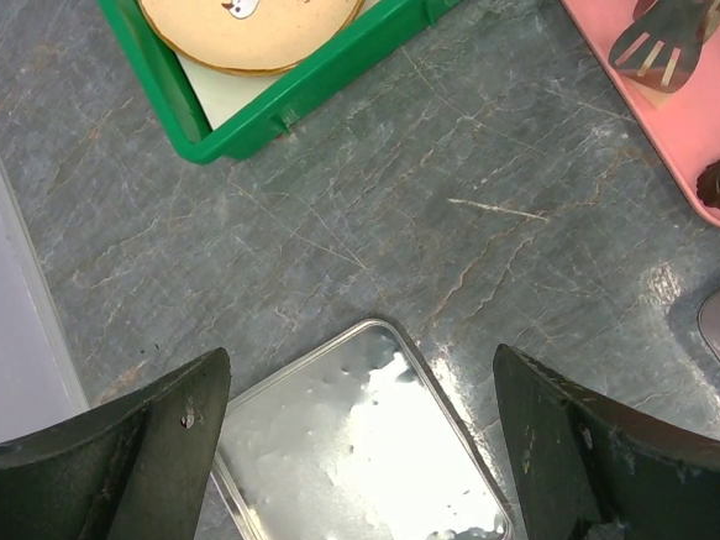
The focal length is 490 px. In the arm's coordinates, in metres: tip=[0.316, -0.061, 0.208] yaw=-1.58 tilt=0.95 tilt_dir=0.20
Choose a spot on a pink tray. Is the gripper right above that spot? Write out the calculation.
Pink tray: at (703, 124)
Spot straight below the gripper: (444, 335)
Error right in the image ~ 0.160 m
Error up in the image ~ 0.128 m
Image right, in the arm's axes = (cos(yaw), sin(yaw)) = (cos(-1.58), sin(-1.58)) = (-0.009, -1.000)
Image up, in the arm's axes = (-sin(yaw), cos(yaw)) = (1.000, -0.009)
Move = error right * image right + error up * image up = 0.160 * (-0.009, -1.000) + 0.128 * (1.000, -0.009) = (0.127, -0.161) m
Goal = tip + move = (0.316, -0.061) + (0.127, -0.161) = (0.443, -0.222) m
Length of the move = sqrt(0.127**2 + (-0.161)**2) = 0.205 m
Lined up (within 0.02 m)? 0.205 >= 0.02, so no
